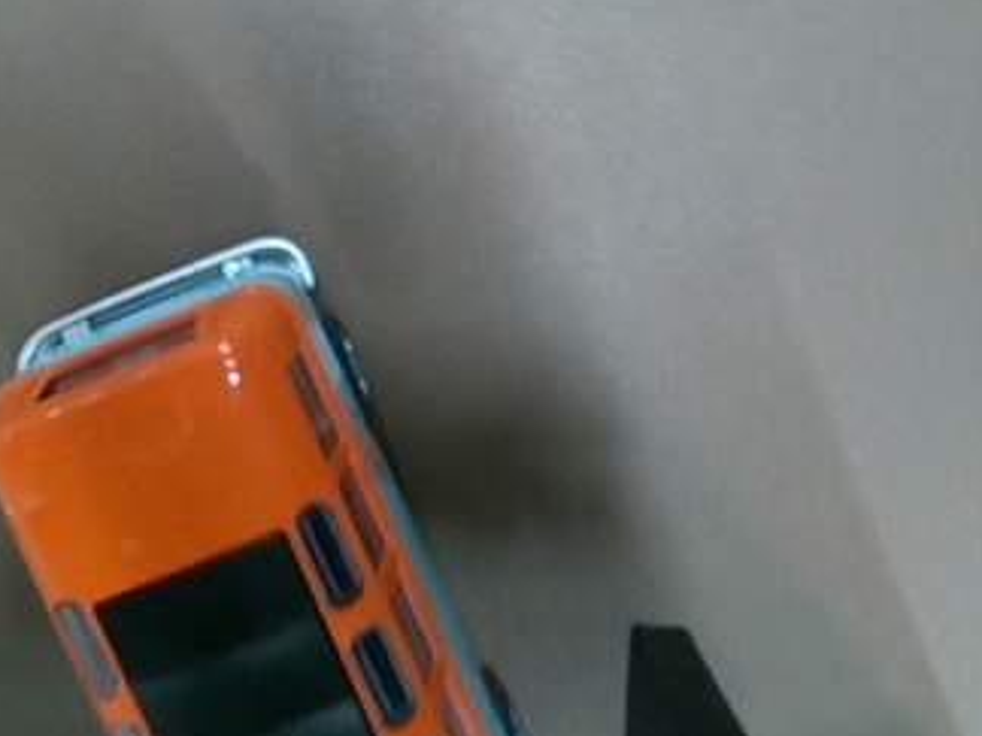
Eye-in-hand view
How far away from the fingertips is the bus at (210, 525)? No need to be exact. Don't use digits. Answer: Thirty-one millimetres.
